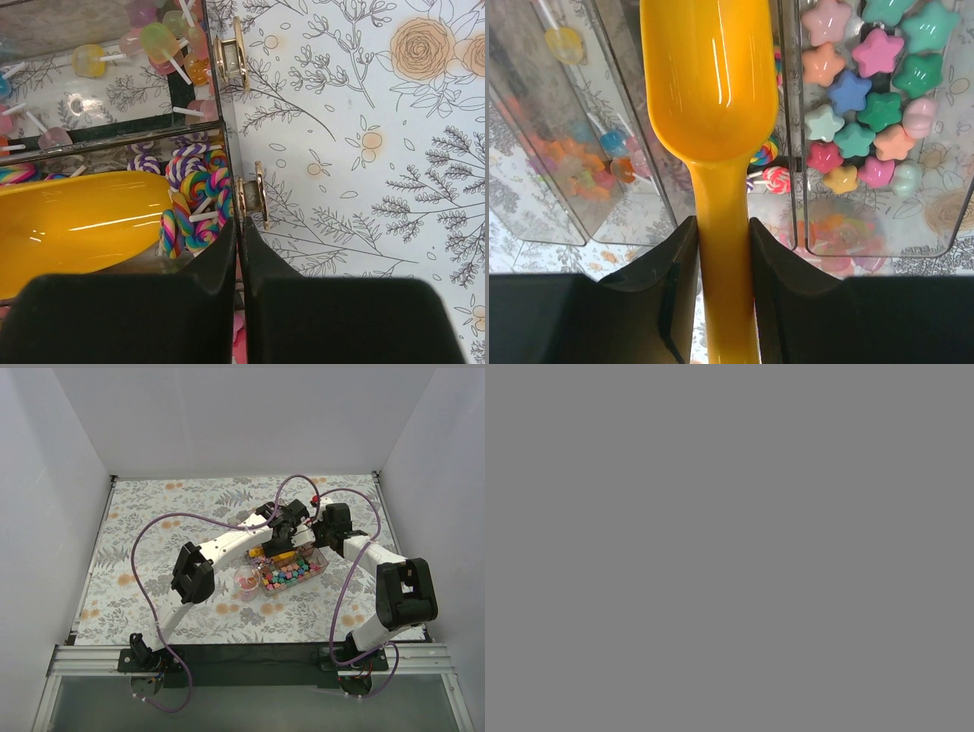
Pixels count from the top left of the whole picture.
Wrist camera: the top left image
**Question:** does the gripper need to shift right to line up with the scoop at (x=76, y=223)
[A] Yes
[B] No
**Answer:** [B] No

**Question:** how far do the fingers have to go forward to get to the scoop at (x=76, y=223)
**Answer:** 1.5 centimeters.

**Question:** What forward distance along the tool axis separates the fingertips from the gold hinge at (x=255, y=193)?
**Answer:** 1.7 centimeters.

